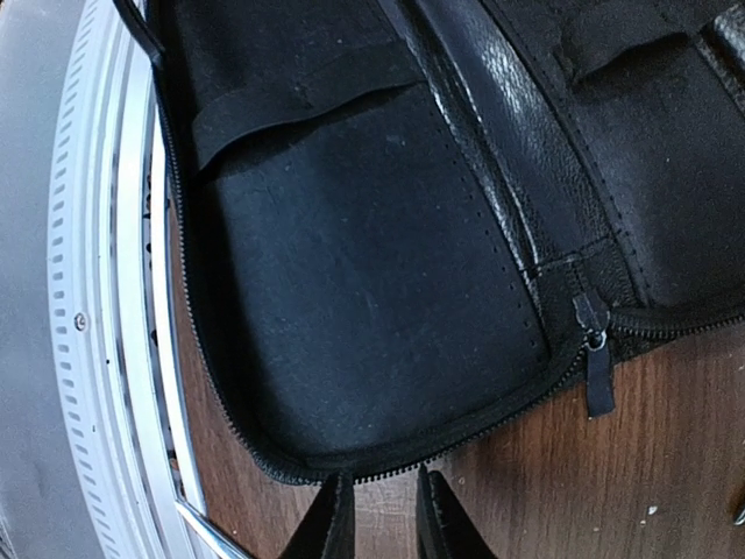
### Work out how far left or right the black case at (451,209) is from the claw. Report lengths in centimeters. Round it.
right by 2 centimetres

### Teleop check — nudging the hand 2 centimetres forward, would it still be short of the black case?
yes

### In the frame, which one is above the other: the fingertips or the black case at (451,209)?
the black case at (451,209)

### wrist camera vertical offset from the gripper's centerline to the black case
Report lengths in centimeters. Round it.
up by 6 centimetres

